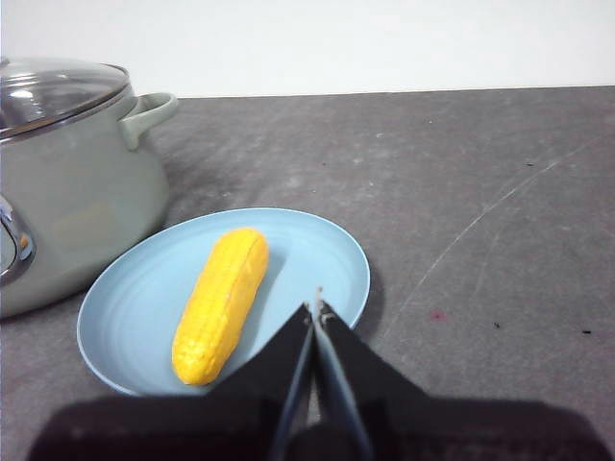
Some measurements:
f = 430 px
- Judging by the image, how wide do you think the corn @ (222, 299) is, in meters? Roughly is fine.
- Just about 0.04 meters.
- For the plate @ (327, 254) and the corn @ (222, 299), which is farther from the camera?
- The farther one is the plate.
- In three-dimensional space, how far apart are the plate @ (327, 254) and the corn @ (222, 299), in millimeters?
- Estimated: 106 millimeters.
